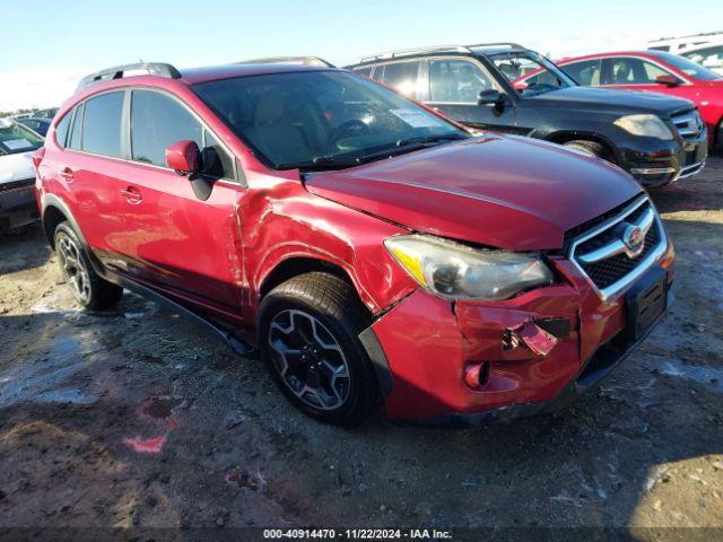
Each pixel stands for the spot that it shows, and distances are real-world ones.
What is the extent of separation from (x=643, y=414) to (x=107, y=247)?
3.46 meters

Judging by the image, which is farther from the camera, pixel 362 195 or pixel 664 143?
pixel 664 143

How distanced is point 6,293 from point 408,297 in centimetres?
466

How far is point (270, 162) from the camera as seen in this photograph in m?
2.71

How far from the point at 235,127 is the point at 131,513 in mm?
1890

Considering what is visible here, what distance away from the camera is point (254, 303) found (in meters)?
2.84

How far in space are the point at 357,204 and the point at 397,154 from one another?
717 mm

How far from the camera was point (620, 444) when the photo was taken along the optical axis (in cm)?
244

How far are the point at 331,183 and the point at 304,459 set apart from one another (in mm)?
1269

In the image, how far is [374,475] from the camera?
94.6 inches

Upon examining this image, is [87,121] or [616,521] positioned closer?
[616,521]

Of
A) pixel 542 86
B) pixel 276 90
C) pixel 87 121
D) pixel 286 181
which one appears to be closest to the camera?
pixel 286 181

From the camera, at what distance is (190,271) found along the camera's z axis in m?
3.19

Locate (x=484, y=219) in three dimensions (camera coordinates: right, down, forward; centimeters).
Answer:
(47, -20, 210)

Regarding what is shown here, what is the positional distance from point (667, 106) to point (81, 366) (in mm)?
5784

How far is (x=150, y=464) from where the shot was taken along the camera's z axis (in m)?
2.58

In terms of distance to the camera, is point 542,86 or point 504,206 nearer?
point 504,206

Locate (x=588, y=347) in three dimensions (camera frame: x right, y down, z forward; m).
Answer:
(0.87, 0.29, 2.12)

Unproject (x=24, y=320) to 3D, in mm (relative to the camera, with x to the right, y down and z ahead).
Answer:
(-2754, 401, 4473)

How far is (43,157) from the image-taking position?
4.40m

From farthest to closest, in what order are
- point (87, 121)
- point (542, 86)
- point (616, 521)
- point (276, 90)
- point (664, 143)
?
point (542, 86), point (664, 143), point (87, 121), point (276, 90), point (616, 521)

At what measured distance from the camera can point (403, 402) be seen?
2.27 metres

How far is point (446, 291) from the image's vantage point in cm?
205
